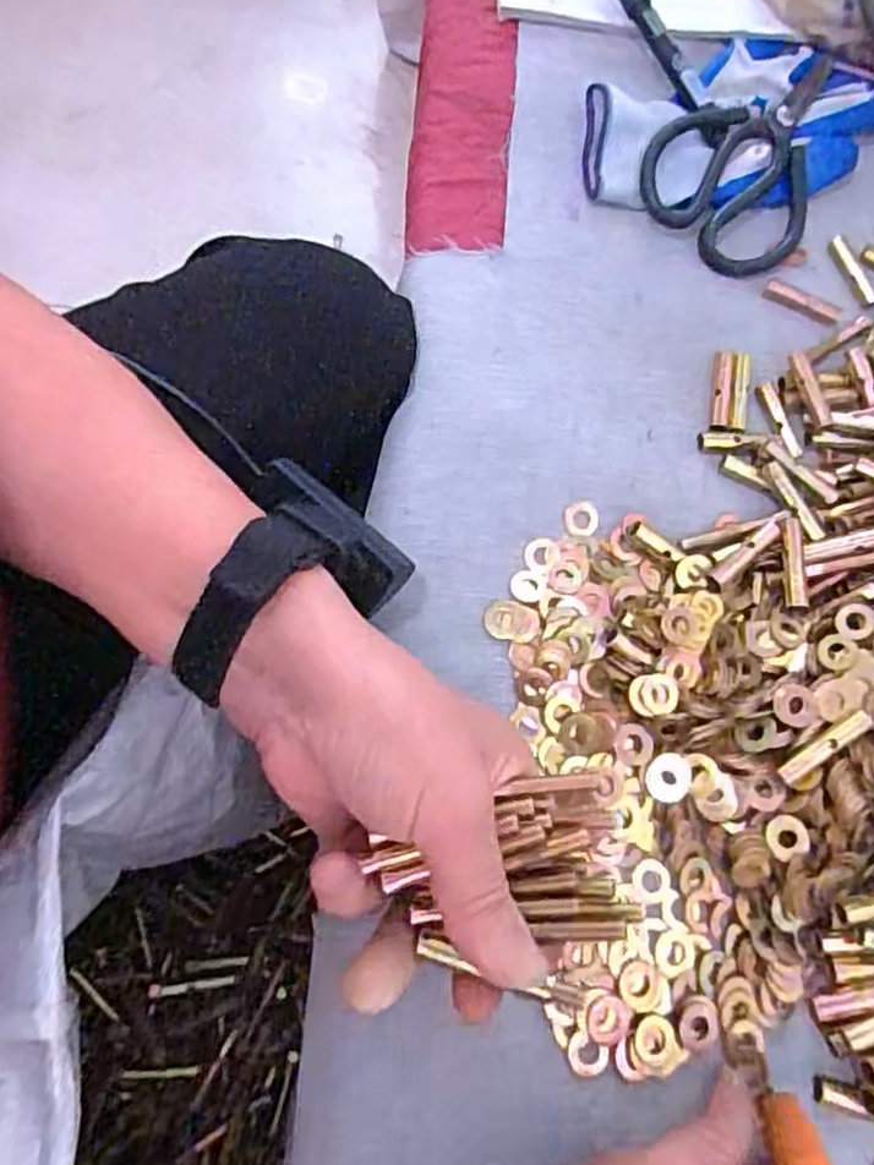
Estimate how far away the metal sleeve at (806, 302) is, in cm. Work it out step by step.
Edge pixels: (764, 286), (840, 321)
Actual size across the view ~ 4.6 cm
Apparent size = sqrt((840 - 764)**2 + (321 - 286)**2) = 84 px
Focal length ~ 790 px
Depth = focal length * actual size / apparent size = 790 * 4.6 / 84 = 43.3 cm
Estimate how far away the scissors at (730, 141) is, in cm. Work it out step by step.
Edge pixels: (827, 54), (714, 272)
Actual size across the view ~ 14.3 cm
Apparent size = sqrt((827 - 714)**2 + (272 - 54)**2) = 246 px
Depth = focal length * actual size / apparent size = 790 * 14.3 / 246 = 45.9 cm
